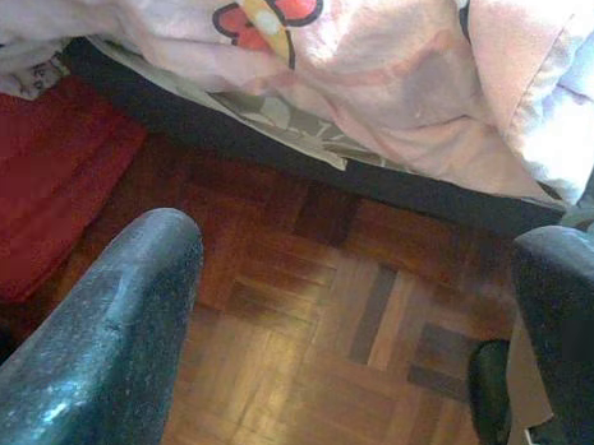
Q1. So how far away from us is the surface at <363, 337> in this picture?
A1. around 66.1 cm

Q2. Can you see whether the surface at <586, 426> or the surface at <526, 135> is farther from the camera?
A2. the surface at <526, 135>

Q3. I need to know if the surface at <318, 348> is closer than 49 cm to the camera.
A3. no

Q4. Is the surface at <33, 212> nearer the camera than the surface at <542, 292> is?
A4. no

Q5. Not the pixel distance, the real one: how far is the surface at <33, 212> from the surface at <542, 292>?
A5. around 70.9 cm

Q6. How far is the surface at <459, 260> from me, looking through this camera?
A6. around 65.4 cm

